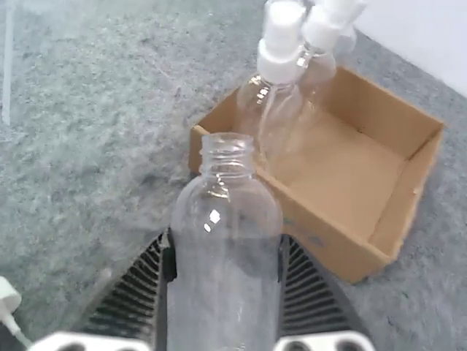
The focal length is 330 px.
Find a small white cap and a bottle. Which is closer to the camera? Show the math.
Small white cap: at (319, 33), depth ≈ 20.2 cm
Bottle: at (226, 224), depth ≈ 11.9 cm
Depths: 11.9 < 20.2
Answer: bottle
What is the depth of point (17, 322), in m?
0.200
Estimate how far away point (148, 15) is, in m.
0.368
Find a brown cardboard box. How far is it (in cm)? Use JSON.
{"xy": [347, 193], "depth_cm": 27.5}
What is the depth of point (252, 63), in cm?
34.8
